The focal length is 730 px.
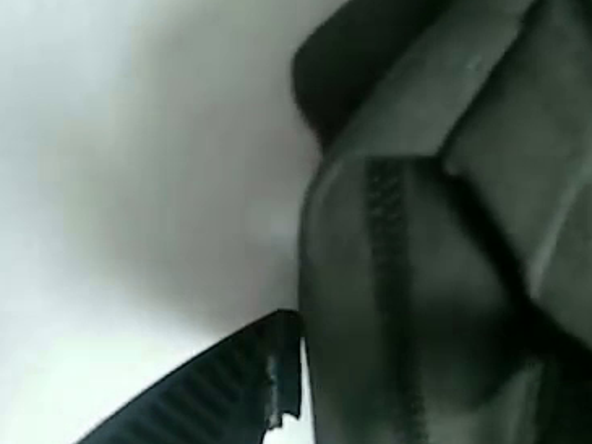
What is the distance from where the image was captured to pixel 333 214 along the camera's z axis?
0.12 meters

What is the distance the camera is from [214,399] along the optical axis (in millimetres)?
105

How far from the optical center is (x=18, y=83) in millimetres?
111

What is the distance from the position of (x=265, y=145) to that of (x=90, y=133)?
2.7 centimetres

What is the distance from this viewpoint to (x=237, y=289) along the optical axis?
0.12m

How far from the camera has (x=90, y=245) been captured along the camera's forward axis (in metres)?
0.12

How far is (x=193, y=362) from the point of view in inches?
4.41

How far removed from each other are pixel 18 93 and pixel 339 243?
0.175ft

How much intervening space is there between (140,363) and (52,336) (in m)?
0.01

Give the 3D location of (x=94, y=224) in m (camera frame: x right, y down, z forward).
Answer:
(-0.032, 0.000, 0.118)

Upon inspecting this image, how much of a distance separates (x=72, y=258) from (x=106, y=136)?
2.0cm

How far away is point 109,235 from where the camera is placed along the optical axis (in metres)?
0.12

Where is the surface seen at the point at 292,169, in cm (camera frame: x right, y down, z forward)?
(-0.1, -0.9, 11.8)

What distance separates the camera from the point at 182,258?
0.12 m

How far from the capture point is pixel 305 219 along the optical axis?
0.12 metres

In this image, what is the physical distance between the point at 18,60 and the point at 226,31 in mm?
30

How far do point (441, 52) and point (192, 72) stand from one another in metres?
0.04

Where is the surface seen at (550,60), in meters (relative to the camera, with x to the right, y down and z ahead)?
(0.040, -0.026, 0.114)
